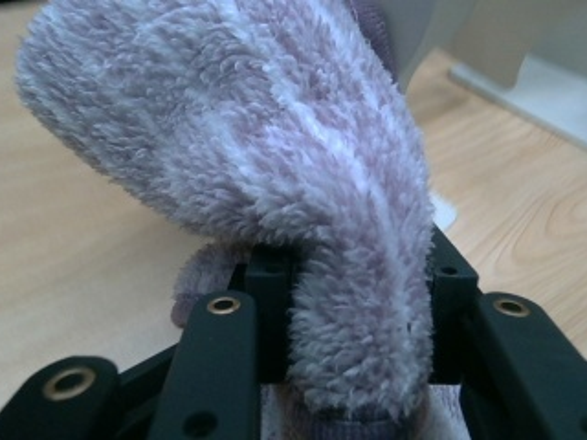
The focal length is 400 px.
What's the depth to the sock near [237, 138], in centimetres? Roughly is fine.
8 cm.
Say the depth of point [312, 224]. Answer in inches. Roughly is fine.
3 in.
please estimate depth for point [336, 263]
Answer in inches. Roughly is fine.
3 in.
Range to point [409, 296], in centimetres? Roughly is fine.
7 cm.
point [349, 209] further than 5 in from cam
No.
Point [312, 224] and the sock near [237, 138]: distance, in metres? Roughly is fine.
0.02 m.
